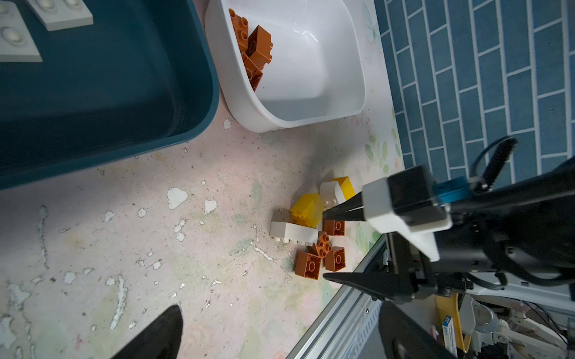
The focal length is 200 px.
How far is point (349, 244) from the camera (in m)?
0.400
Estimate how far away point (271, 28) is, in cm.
28.9
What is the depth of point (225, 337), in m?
0.231
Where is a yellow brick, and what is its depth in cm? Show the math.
Location: (306, 211)
Edge pixels: (298, 200), (320, 220)
Apparent size = √((320 − 298)² + (220 − 200)²) = 30 px
Actual size ≈ 4.2 cm
Distance from the camera = focal length × actual size ÷ apparent size = 200 × 4.2 ÷ 30 = 28.0 cm
